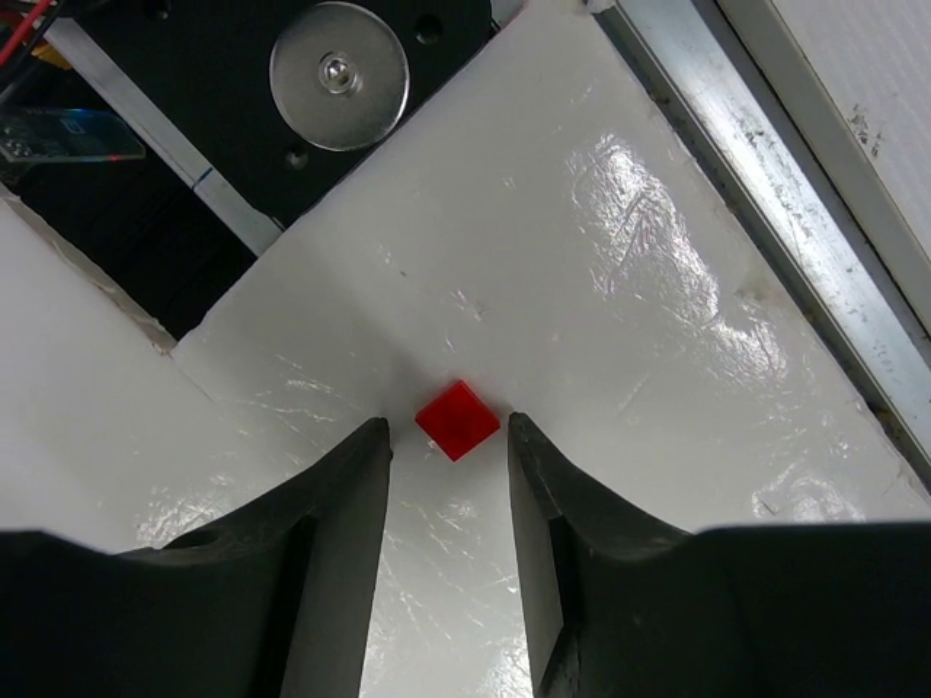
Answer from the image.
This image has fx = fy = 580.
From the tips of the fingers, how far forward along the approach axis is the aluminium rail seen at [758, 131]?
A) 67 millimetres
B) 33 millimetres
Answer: A
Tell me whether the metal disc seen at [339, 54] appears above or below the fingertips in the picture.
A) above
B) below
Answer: A
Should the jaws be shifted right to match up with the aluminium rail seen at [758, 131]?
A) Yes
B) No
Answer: A
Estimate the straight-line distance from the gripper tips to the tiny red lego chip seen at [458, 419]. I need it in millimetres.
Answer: 4 millimetres.
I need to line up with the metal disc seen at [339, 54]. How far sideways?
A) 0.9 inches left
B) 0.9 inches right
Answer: A
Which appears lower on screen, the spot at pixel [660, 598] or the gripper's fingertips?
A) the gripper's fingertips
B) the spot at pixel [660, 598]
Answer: B
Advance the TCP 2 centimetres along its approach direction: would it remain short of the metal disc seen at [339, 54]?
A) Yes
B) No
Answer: A
